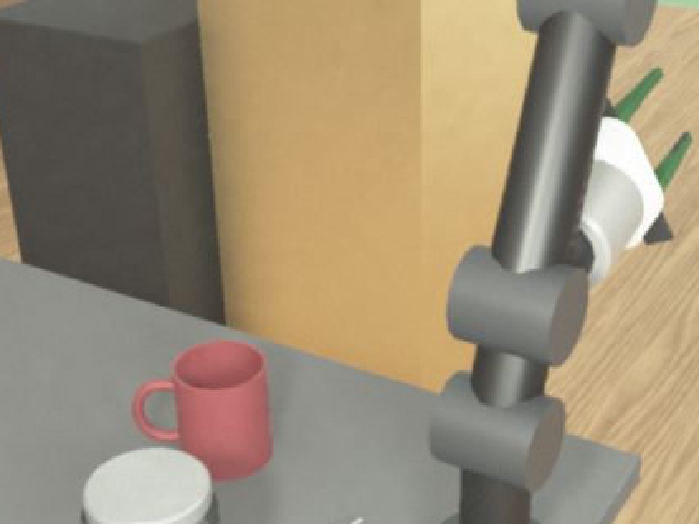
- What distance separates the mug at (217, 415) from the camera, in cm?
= 94.2
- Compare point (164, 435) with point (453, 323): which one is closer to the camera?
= point (453, 323)
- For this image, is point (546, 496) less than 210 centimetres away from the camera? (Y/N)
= Y.
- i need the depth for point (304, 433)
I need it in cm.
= 102.9
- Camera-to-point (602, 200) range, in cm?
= 80.9
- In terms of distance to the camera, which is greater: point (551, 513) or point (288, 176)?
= point (288, 176)
